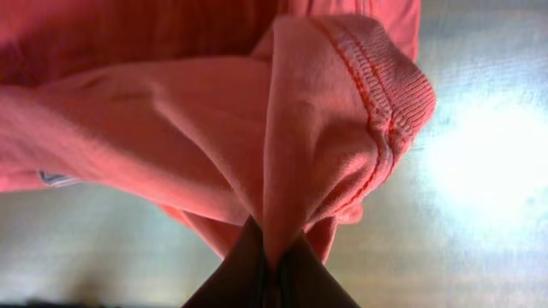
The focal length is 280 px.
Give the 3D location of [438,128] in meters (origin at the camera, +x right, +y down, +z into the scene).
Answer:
(0.116, -0.017, 0.192)

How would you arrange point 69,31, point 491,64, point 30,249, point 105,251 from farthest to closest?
point 30,249 > point 105,251 > point 69,31 > point 491,64

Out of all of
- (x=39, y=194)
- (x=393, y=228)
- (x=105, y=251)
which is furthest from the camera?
(x=105, y=251)

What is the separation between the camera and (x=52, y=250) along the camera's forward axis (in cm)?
39.6

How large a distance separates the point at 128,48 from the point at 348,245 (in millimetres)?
256

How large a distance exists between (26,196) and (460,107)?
457mm

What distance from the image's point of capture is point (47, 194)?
0.325m

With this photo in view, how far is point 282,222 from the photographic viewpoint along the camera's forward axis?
0.085m

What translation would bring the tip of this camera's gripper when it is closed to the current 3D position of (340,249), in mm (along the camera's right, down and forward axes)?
(69, 61, 182)

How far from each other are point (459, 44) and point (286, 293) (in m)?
0.177

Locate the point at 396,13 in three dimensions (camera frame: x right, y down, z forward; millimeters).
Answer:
(71, -80, 156)

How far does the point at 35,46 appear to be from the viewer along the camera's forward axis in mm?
213

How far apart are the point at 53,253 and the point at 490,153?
21.15 inches

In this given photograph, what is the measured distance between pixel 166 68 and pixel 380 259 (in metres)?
0.258

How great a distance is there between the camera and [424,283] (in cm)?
28.1

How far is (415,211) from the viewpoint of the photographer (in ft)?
0.768

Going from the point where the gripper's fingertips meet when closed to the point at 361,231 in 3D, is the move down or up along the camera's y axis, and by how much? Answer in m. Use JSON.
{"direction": "down", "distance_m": 0.038}

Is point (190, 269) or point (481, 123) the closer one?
point (481, 123)

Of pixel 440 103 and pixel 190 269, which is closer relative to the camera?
pixel 440 103

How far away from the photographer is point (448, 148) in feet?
0.650

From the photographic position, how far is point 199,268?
34.7 centimetres

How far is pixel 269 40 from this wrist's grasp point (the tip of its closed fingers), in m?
0.133

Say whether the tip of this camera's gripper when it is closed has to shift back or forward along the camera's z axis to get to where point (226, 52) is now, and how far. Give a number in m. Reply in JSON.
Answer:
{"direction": "forward", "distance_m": 0.094}

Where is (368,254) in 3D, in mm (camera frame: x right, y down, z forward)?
(96, 100, 274)

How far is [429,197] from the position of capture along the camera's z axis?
22.3cm

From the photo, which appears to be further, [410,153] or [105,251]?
[105,251]

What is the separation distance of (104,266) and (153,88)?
328mm
